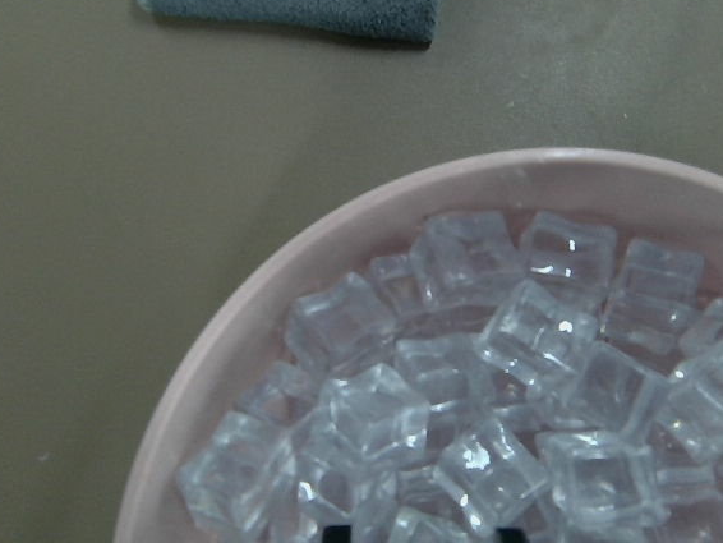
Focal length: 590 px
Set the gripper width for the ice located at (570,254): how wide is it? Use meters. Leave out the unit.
0.026
